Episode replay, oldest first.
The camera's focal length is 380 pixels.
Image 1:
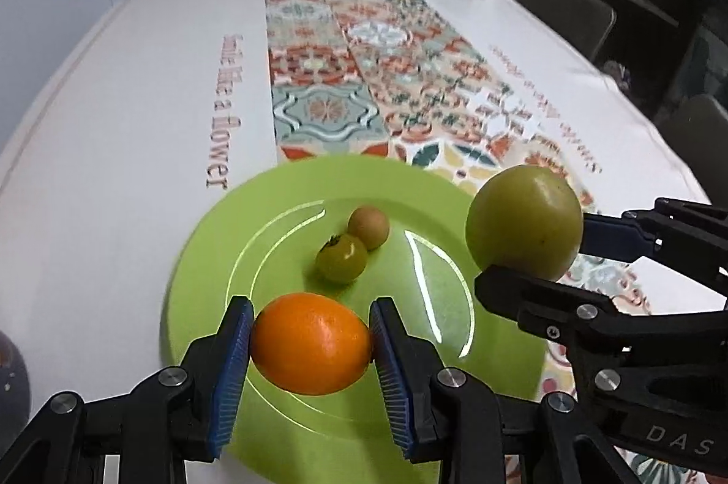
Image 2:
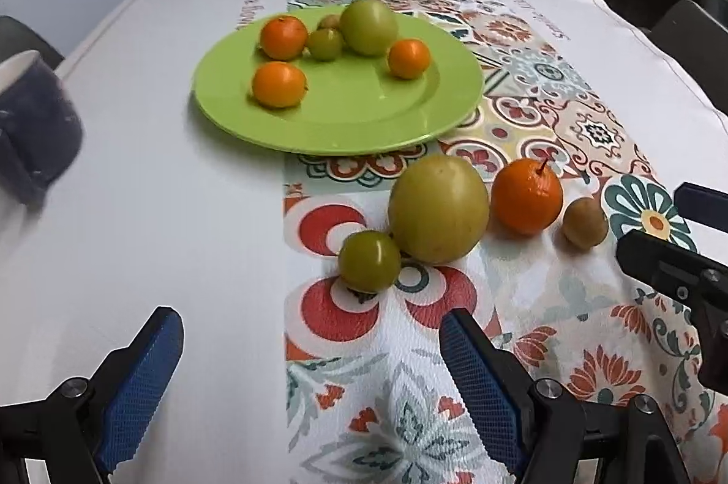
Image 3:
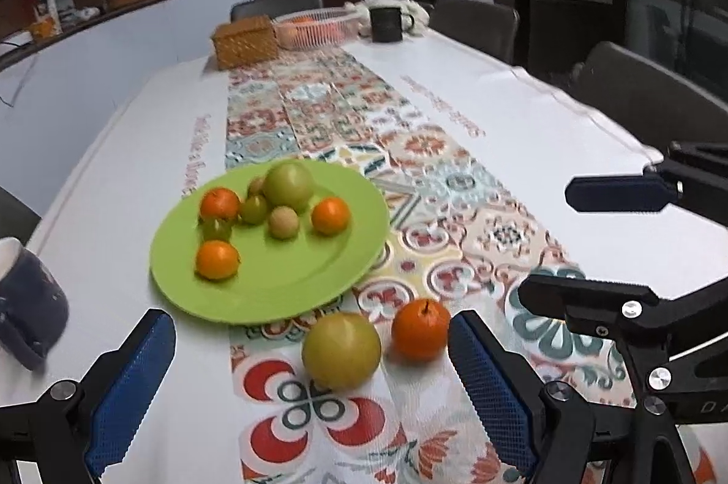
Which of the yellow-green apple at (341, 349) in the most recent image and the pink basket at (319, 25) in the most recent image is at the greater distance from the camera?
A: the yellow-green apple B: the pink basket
B
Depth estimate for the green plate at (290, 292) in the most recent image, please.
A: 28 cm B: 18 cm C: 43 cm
A
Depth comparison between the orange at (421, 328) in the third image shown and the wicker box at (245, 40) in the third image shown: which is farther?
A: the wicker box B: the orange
A
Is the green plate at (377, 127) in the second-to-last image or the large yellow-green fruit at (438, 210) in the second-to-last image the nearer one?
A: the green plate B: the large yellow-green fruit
B
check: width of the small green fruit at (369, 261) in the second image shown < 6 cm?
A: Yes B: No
A
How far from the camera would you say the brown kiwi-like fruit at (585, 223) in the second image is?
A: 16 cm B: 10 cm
A
